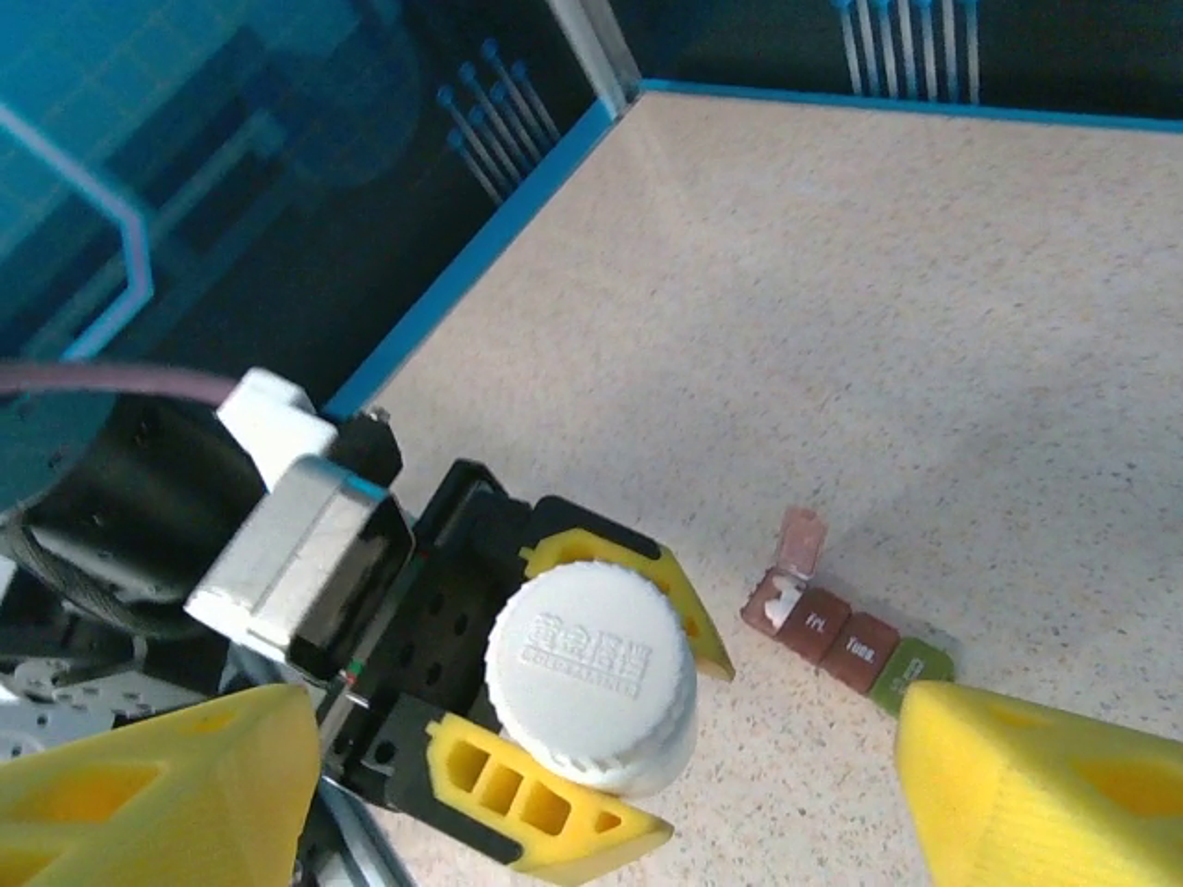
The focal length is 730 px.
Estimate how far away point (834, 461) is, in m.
0.48
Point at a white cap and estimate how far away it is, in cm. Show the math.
Pixel: (588, 664)
Edge pixels: (591, 562), (591, 786)
Span in pixels = 786 - 562 = 224 px
Actual span ≈ 4.4 cm
Distance from the camera = focal length · actual span / span in pixels = 730 · 4.4 / 224 = 14.3 cm
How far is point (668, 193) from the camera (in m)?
0.71
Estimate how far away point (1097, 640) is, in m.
0.36
